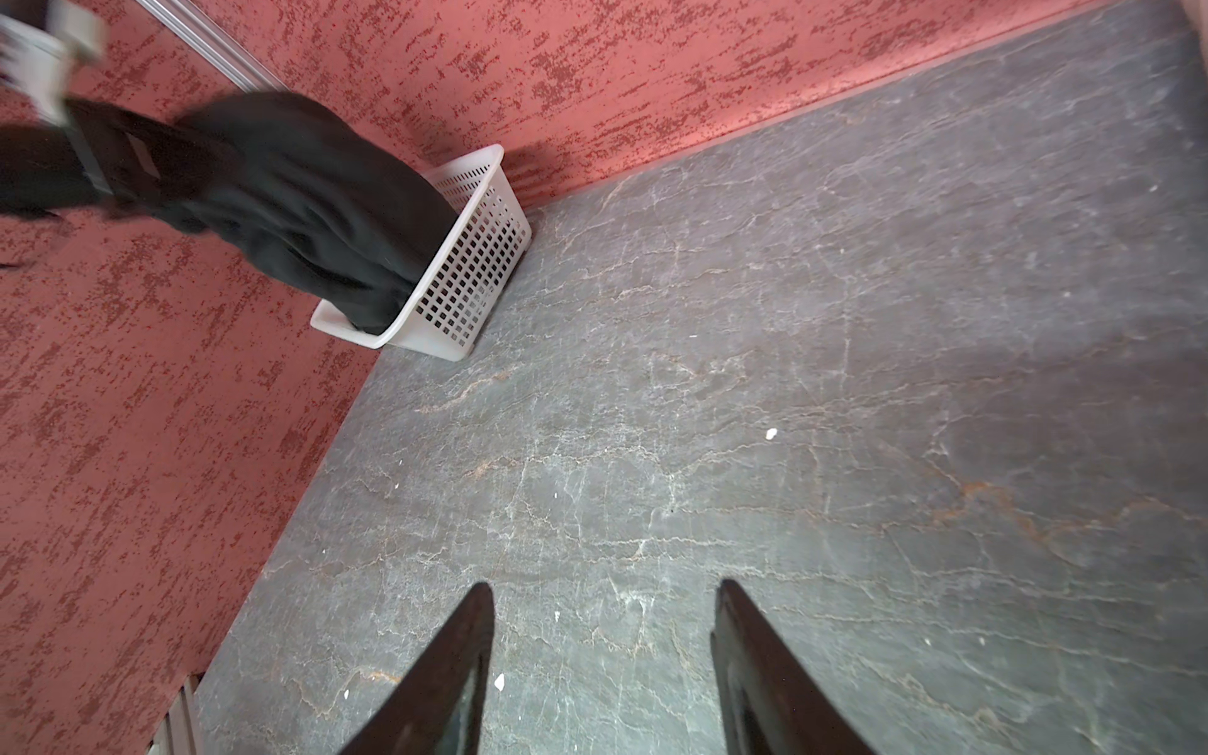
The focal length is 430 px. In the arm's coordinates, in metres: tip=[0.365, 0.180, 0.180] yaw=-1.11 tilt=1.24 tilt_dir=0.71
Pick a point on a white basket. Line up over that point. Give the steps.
White basket: at (438, 323)
Where the gripper would land: (802, 675)
Gap right in the picture ≈ -0.277 m
Gap up in the picture ≈ 0.319 m
Picture right, in the arm's axes = (cos(yaw), sin(yaw)) = (cos(-1.11), sin(-1.11)) = (0.445, -0.896)
Picture up, in the arm's axes = (-sin(yaw), cos(yaw)) = (0.896, 0.445)
Move = gap right × picture right + gap up × picture up = -0.277 × (0.445, -0.896) + 0.319 × (0.896, 0.445) = (0.163, 0.390) m
Goal = tip + move = (0.365, 0.180) + (0.163, 0.390) = (0.528, 0.570) m
Length of the move = √(0.163² + 0.390²) = 0.423 m
Already lined up (within 0.02 m)? 0.423 ≥ 0.02, so no
